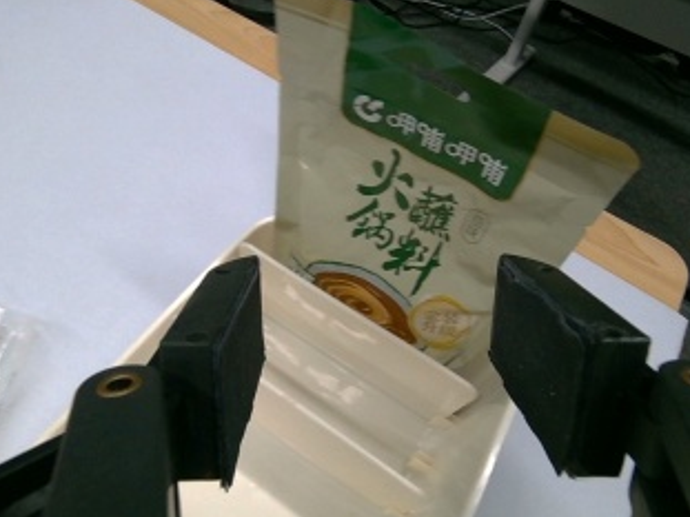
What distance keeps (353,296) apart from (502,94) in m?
0.123

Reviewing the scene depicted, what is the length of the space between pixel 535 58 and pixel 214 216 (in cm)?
170.4

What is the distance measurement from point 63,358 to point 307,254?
0.462ft

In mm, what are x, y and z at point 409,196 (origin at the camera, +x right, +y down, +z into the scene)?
(27, -26, 202)

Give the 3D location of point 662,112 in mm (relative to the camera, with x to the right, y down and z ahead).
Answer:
(1056, -488, 1612)

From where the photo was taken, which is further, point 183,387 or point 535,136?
point 535,136

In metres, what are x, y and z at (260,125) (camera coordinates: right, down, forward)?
(-0.065, -0.102, 0.367)

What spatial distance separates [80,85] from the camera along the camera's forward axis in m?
0.366

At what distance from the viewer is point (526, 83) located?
1601 mm

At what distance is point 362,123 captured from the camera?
18.9cm

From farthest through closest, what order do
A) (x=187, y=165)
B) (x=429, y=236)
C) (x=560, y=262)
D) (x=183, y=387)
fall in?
(x=187, y=165) → (x=429, y=236) → (x=560, y=262) → (x=183, y=387)

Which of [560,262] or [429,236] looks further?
[429,236]

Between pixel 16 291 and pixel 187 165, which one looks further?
pixel 187 165

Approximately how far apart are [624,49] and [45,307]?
210.3 cm

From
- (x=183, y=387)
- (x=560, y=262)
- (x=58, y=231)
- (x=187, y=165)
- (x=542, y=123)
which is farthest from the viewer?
(x=187, y=165)

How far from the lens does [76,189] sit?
0.312 meters

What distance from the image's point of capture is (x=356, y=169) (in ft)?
0.683

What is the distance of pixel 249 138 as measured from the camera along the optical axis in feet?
1.174

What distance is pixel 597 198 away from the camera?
151mm

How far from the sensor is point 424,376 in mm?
219

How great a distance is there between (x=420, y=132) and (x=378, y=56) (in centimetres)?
3.0

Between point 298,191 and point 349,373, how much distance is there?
0.329 feet

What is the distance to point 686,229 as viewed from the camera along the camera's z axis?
1326 millimetres
